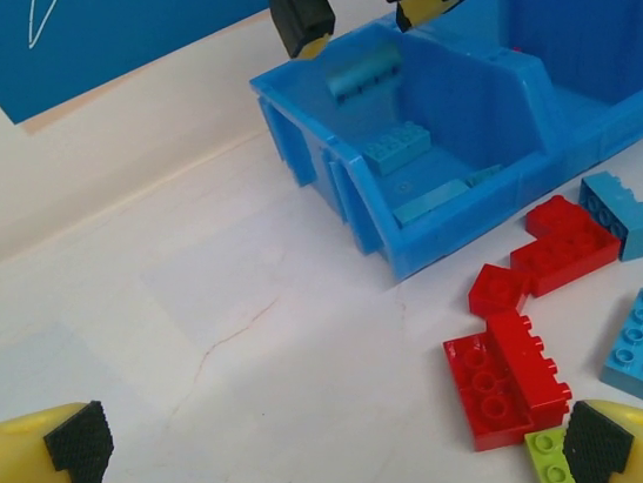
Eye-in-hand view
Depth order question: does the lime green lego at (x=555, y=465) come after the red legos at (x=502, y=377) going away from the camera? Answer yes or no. No.
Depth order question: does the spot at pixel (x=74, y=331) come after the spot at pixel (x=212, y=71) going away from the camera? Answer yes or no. No.
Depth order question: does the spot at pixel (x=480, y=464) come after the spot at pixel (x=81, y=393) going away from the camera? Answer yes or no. No.
